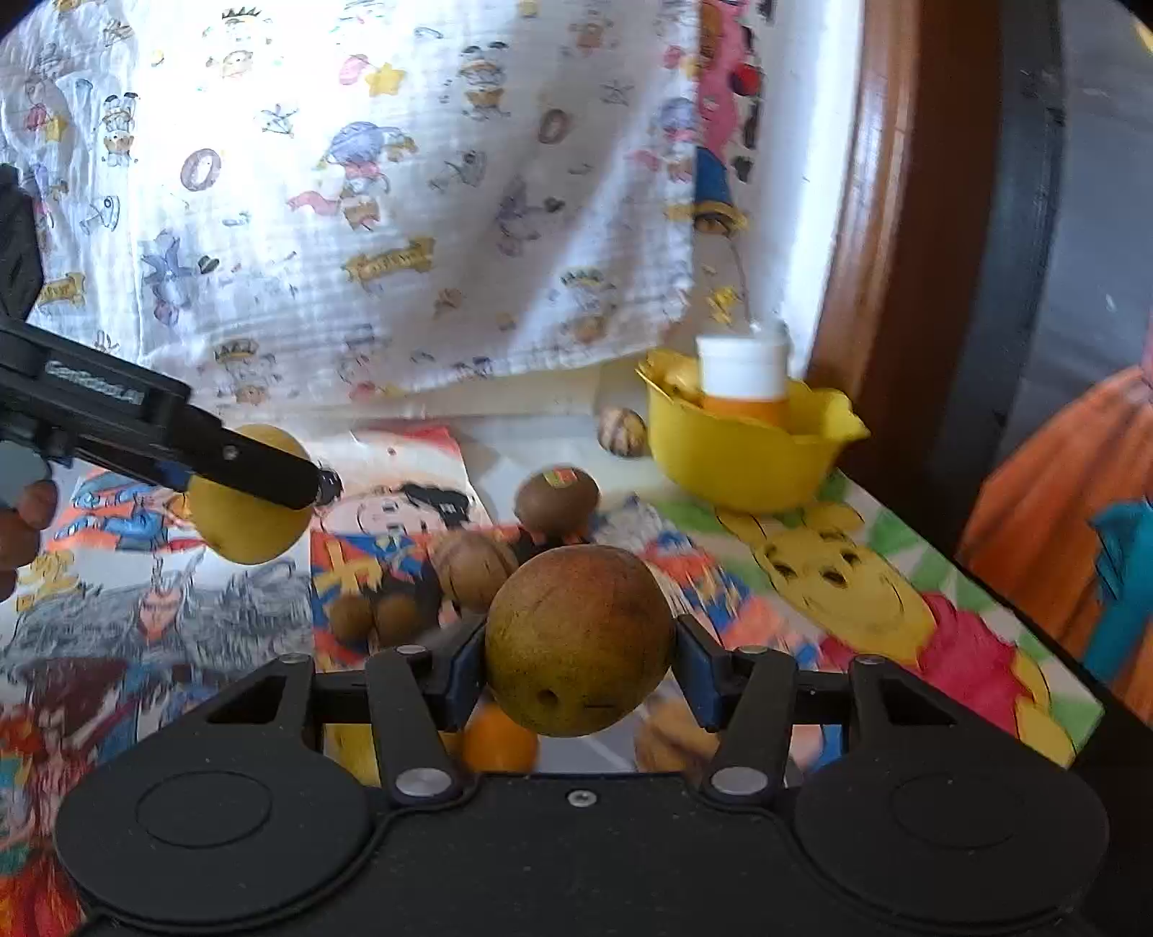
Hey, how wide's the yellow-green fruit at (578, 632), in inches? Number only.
1.7
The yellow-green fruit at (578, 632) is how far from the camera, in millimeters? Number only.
112
